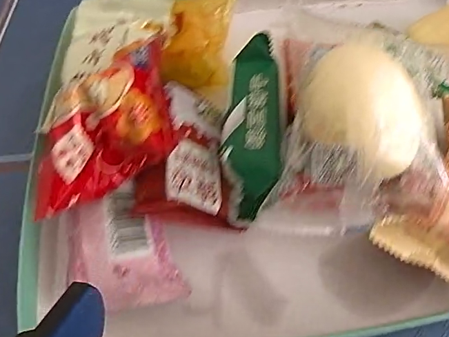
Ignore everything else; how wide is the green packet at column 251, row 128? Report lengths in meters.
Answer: About 0.028 meters.
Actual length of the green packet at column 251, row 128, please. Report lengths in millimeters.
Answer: About 94 millimeters.
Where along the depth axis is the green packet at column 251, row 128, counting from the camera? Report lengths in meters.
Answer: About 0.195 meters.
